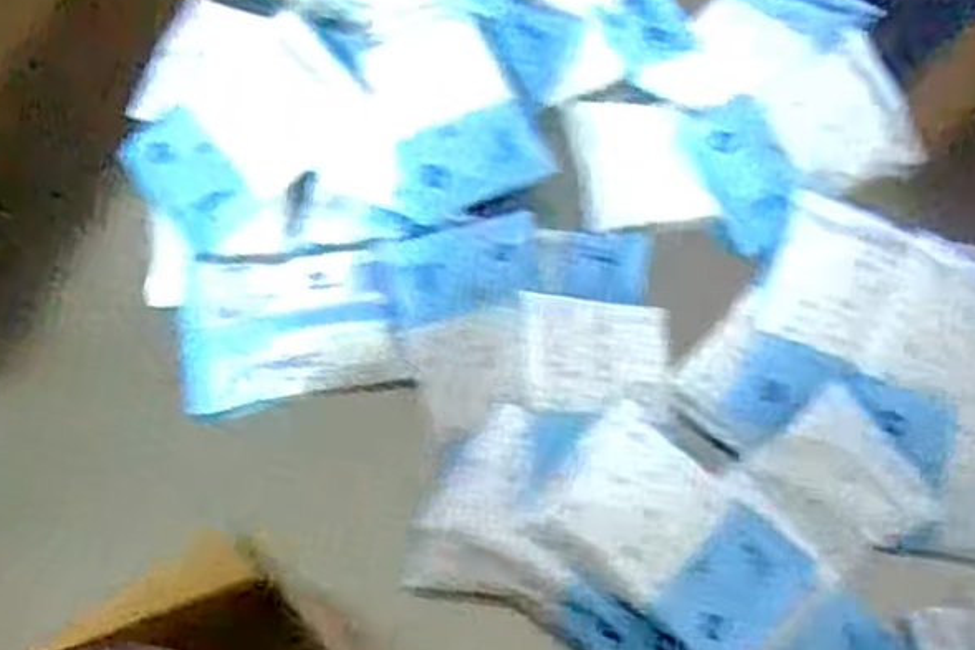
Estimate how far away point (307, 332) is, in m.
0.613
